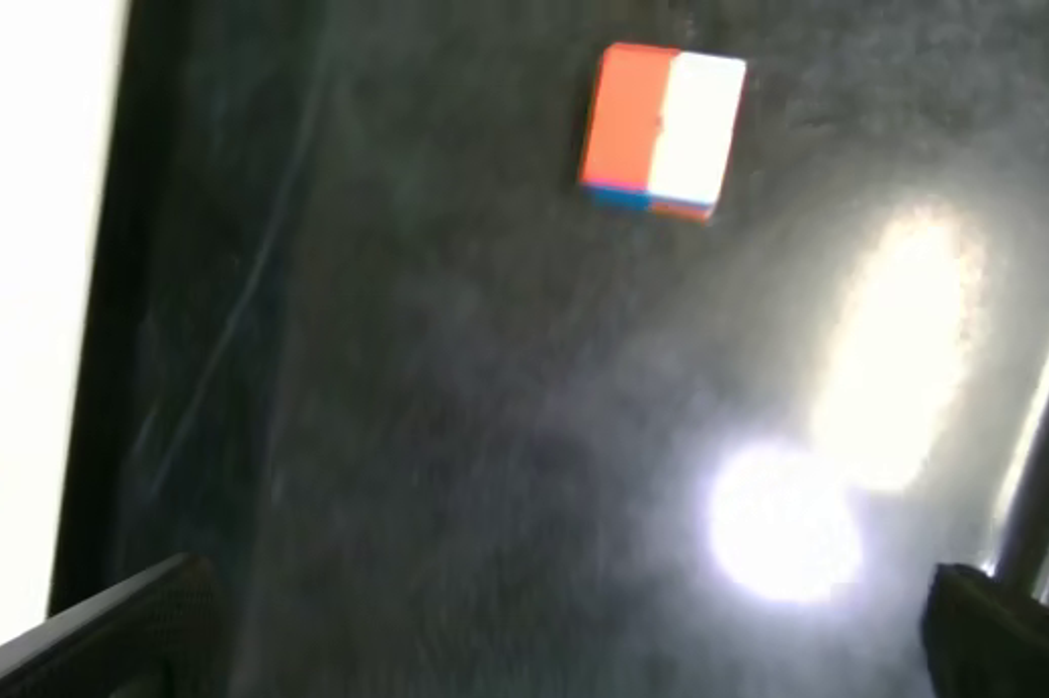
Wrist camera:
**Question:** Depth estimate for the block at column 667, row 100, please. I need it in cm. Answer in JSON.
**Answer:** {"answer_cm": 26.0}

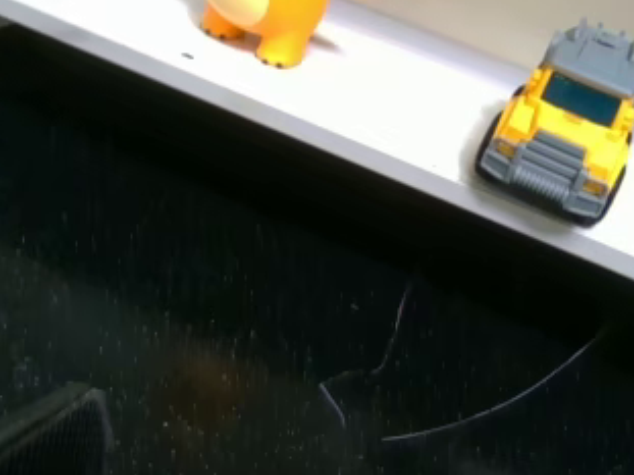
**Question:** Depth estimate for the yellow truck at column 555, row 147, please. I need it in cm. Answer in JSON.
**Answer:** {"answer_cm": 27.6}

